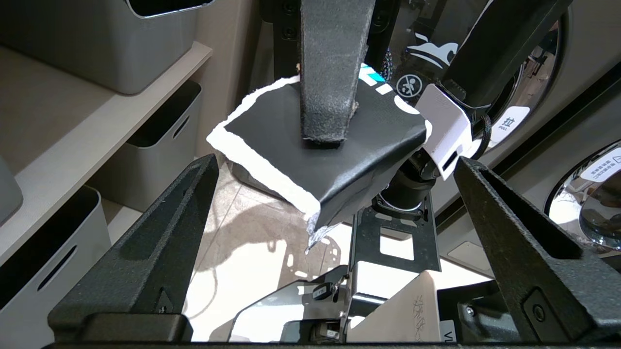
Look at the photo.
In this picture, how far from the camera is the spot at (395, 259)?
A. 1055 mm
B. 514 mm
B.
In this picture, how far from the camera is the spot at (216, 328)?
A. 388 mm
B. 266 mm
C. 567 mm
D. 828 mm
D.
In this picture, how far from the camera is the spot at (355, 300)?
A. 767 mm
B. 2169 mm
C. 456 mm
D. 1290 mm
C.
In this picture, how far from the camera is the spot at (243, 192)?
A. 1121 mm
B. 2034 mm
A.
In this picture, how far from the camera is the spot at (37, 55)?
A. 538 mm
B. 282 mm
A.
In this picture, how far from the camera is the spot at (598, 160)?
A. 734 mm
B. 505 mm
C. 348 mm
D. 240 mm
A.
